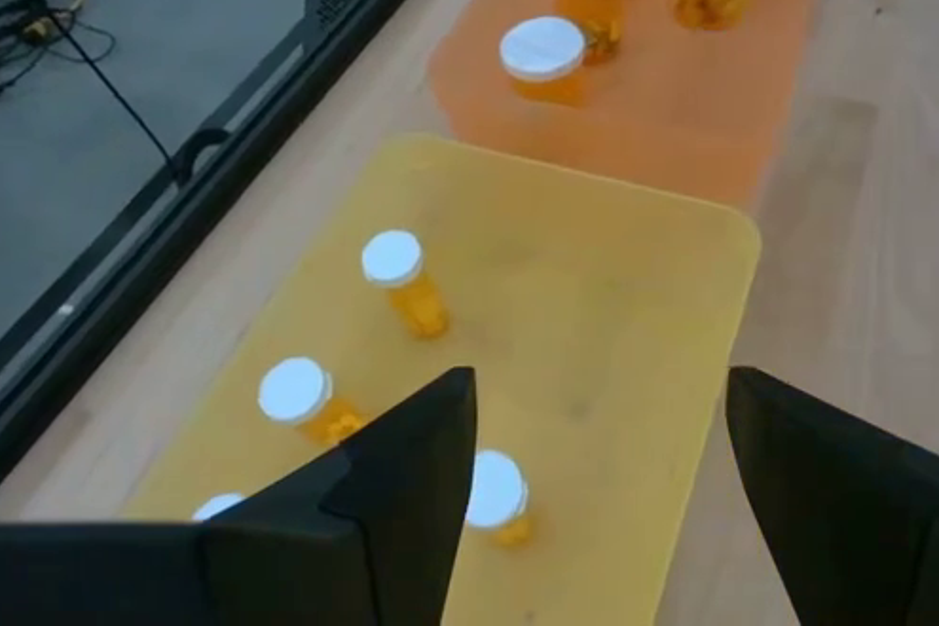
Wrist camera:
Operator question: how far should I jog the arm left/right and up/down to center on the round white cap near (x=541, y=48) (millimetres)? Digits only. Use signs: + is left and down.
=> 15, -65
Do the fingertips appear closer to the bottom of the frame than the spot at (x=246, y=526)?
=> no
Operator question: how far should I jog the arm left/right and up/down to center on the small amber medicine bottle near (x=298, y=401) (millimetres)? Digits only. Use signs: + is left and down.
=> 107, 66
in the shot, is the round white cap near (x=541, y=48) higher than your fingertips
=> yes
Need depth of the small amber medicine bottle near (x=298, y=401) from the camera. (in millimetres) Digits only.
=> 236
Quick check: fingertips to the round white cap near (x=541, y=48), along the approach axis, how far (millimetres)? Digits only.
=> 250
